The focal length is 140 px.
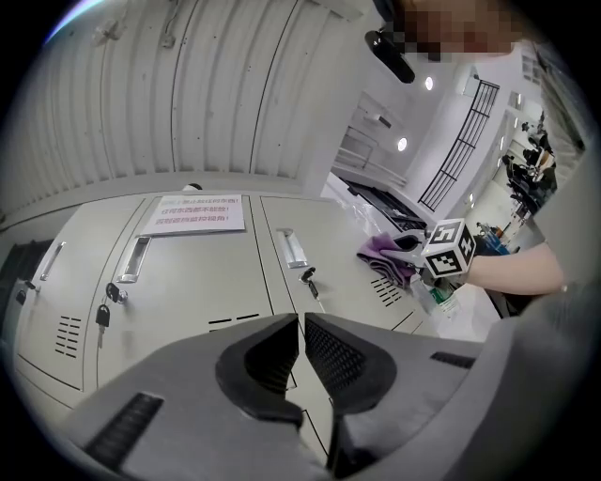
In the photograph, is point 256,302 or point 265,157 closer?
point 256,302

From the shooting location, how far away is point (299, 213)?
1.263 ft

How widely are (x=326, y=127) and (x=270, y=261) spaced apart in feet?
4.218

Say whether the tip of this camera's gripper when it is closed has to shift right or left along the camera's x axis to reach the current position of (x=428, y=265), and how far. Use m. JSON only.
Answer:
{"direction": "right", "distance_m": 0.222}

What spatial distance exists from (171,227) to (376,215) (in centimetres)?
85.3

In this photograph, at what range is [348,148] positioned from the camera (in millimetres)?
3482

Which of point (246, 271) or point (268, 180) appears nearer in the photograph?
point (246, 271)

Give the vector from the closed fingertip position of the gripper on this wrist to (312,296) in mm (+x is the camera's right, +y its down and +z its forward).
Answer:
(11, 36, 111)

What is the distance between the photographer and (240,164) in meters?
1.238

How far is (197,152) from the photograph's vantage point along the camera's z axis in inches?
39.27

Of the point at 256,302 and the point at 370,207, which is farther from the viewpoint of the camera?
the point at 370,207

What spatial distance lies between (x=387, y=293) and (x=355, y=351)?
275 millimetres

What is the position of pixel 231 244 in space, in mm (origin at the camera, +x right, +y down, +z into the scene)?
(-127, 7, 247)

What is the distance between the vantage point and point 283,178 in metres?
1.455

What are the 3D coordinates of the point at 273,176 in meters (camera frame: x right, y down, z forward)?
(-0.286, -0.700, 1.437)

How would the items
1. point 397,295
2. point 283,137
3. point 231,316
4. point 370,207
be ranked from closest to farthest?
point 231,316 < point 397,295 < point 370,207 < point 283,137

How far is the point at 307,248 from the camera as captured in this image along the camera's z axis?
11.71 inches

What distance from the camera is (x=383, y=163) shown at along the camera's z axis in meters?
4.017

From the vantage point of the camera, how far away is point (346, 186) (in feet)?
7.681

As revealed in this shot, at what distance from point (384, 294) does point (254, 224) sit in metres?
0.318

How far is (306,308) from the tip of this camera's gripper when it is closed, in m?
0.105

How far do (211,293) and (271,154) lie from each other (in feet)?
4.738

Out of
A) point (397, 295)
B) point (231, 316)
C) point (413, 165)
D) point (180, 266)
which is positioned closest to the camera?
point (231, 316)

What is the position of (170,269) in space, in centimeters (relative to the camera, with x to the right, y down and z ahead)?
(-20.3, 4.4, 17.5)

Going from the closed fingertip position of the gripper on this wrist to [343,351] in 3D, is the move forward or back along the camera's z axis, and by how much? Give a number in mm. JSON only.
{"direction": "back", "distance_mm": 49}

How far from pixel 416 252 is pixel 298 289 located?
0.831 feet

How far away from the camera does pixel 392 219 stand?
264.7 centimetres
